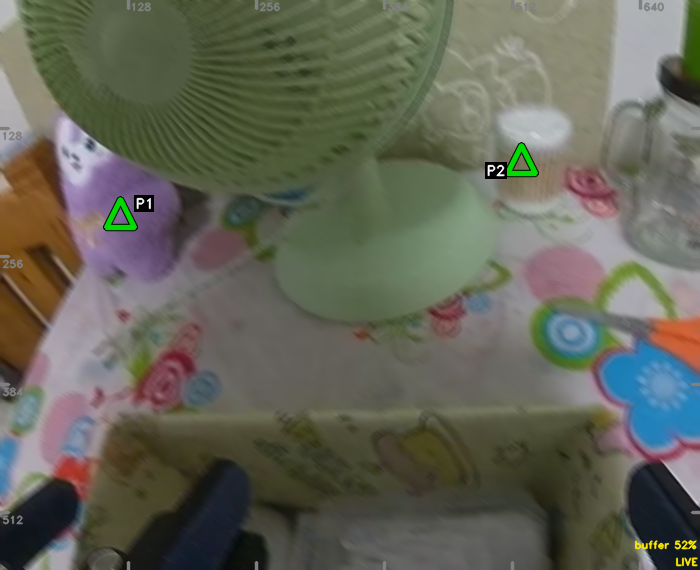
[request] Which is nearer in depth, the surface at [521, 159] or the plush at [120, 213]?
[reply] the surface at [521, 159]
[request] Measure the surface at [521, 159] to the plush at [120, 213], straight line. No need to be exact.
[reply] 33 cm
